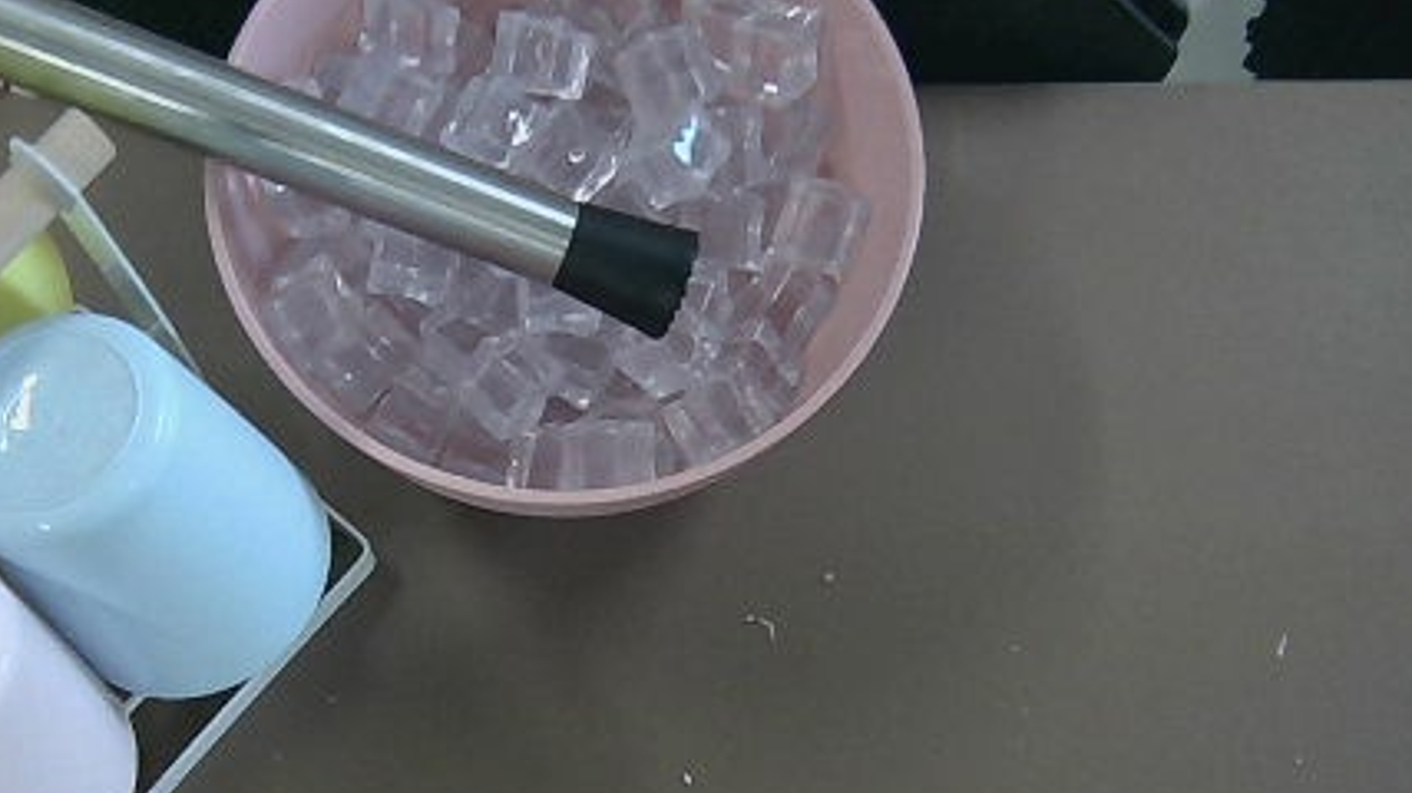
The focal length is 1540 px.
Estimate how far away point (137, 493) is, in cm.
33.2
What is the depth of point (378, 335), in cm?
45.1
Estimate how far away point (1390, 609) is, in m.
0.496
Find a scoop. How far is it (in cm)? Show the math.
Position in the image: (623, 262)
Endpoints: (295, 187), (326, 107)
Size in the image = √((326 − 295)² + (187 − 107)²) = 86 px
Real size ≈ 2.2 cm
Distance from the camera = focal length × real size ÷ size in the image = 1540 × 2.2 ÷ 86 = 39.4 cm
